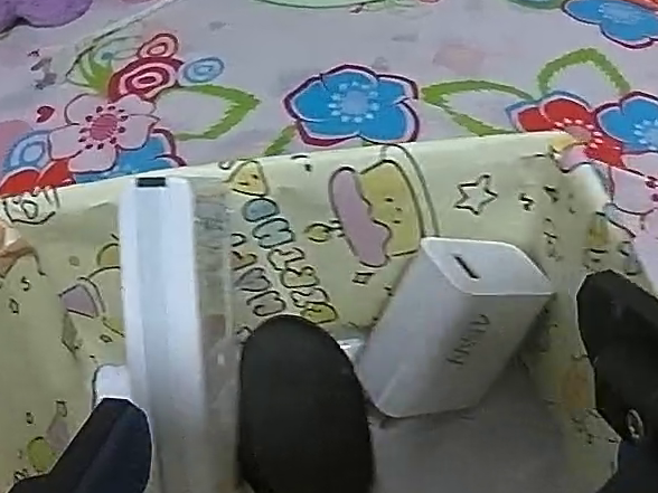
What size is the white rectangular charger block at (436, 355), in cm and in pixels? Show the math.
Actual span: about 6.9 cm
Endpoints: (399, 419), (502, 243)
Apparent span = sqrt((502 - 399)^2 + (419 - 243)^2) = 204 px
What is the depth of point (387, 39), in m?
0.439
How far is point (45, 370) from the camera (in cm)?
20.9
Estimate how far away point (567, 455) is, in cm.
23.0
